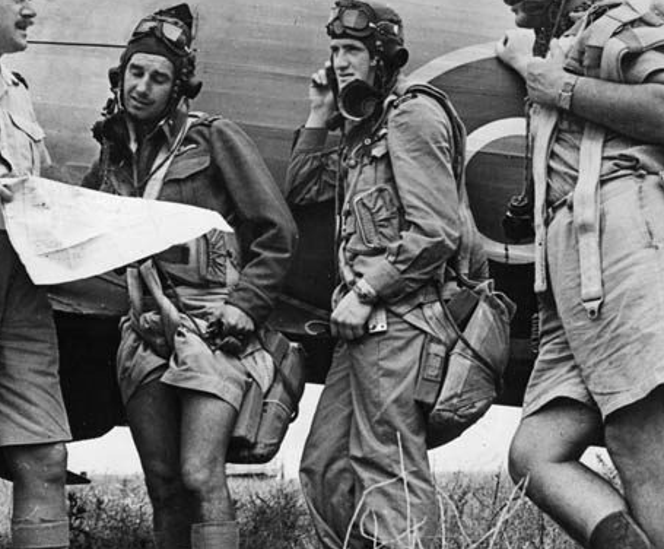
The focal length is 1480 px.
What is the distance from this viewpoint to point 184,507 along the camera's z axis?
16.1ft

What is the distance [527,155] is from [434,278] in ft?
1.83

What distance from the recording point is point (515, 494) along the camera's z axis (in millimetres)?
4582

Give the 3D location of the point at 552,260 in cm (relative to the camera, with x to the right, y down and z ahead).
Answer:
(69, -4, 467)

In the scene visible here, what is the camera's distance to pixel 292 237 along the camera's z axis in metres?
4.97

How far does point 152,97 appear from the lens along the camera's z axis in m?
4.96

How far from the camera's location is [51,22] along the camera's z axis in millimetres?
5676

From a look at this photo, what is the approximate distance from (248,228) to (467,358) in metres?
0.91

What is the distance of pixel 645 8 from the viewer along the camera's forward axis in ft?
15.4

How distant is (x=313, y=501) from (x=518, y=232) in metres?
1.14

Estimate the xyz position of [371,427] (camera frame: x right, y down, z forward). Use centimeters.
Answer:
(13, 49, 473)

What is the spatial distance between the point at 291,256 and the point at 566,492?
123 centimetres

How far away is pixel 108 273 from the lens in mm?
5323

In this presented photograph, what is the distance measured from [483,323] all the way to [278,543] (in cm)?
258

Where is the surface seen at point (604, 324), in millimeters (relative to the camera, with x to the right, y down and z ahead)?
(815, 151, 4453)

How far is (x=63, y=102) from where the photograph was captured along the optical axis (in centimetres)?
557

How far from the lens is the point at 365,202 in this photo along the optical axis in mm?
4885

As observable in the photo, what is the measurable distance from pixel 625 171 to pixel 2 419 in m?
2.06
